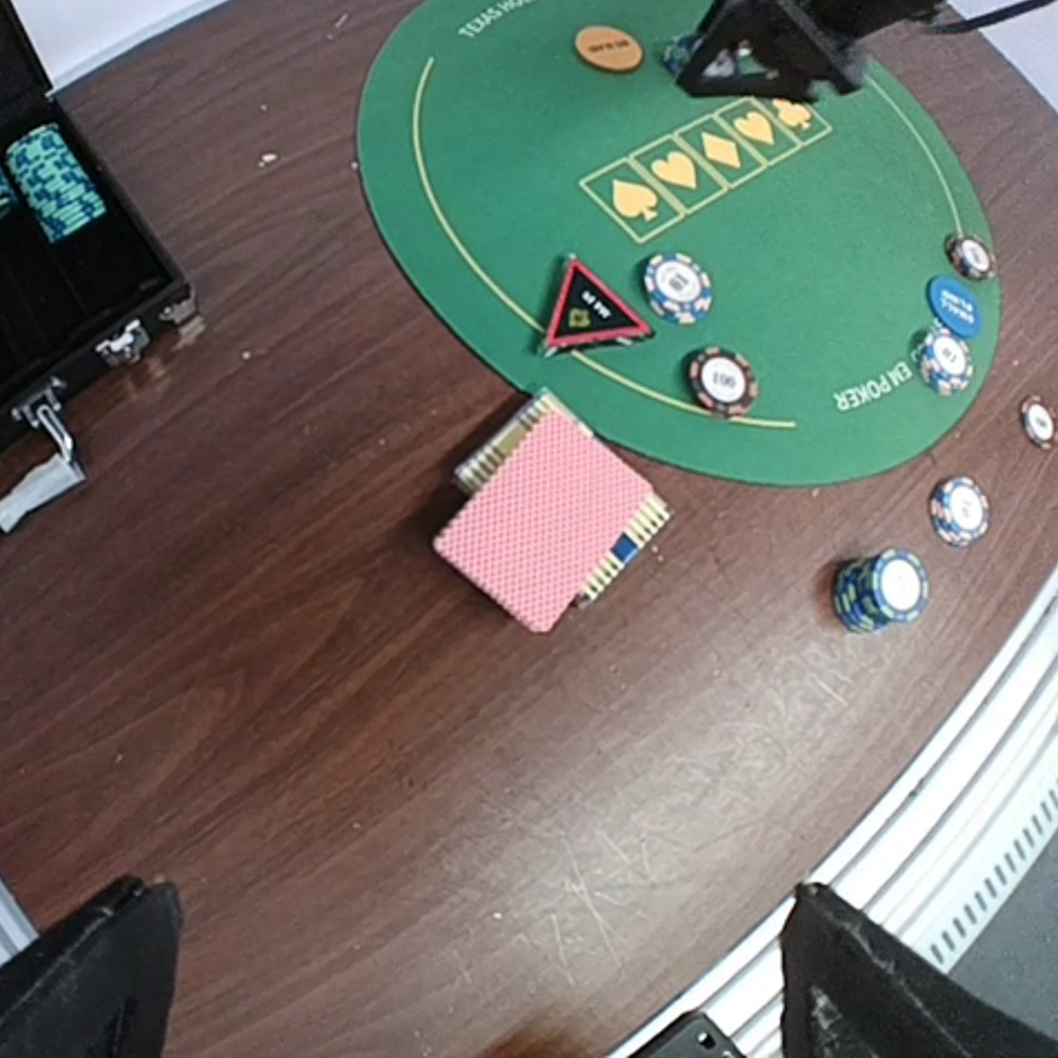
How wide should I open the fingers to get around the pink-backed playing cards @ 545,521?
About 3.5 inches across.
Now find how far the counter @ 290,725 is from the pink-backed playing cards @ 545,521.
The distance is about 6.1 inches.
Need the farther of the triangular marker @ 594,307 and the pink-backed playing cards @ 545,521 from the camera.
I'd go with the triangular marker.
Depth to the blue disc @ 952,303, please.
The depth is 17.0 inches.
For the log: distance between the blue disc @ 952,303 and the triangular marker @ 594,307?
approx 11.0 inches
